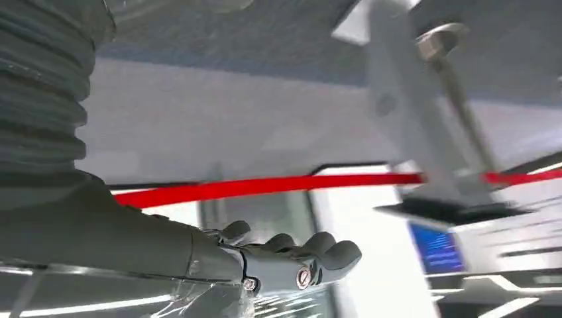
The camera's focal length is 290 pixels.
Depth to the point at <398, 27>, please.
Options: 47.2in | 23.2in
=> 47.2in
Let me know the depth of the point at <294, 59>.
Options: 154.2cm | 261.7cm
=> 154.2cm
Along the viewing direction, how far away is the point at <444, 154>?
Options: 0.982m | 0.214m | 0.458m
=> 0.982m
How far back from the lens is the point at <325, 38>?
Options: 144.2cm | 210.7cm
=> 144.2cm
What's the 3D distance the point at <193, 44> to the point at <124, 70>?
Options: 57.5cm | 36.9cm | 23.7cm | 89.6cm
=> 36.9cm
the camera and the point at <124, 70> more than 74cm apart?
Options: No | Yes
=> Yes
